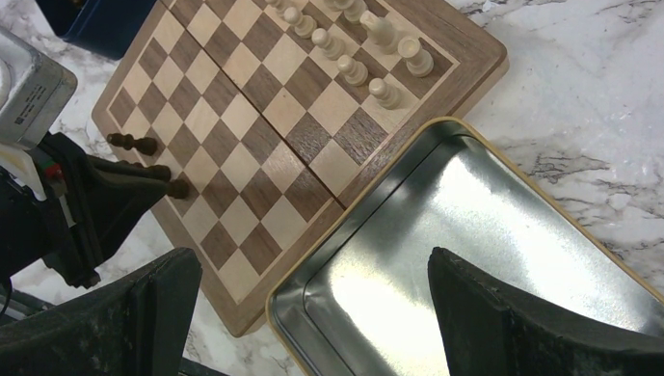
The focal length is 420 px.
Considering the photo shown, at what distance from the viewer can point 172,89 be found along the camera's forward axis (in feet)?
1.25

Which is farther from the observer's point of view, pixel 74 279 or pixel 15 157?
pixel 74 279

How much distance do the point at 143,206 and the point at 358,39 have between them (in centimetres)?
20.1

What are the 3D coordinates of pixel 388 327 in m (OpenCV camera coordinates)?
(0.041, 0.101, 0.299)

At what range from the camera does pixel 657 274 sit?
9.19 inches

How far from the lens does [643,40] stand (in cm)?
24.6

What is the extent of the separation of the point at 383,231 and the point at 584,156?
0.14 m

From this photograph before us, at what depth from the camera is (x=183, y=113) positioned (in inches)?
14.71

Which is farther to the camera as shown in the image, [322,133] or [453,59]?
[322,133]

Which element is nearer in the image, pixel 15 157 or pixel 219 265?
pixel 15 157

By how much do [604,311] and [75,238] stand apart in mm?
318

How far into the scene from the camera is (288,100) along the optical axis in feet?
1.06

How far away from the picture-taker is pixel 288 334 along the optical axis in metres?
0.28

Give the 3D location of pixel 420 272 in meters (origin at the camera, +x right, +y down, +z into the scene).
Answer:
(0.062, 0.059, 0.291)

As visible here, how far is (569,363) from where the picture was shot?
0.06 m

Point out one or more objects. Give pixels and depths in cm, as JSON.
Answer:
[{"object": "gold-rimmed metal tray", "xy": [493, 220], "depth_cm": 27.1}]

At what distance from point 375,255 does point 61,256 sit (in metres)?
0.20

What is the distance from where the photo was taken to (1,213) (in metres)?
0.21
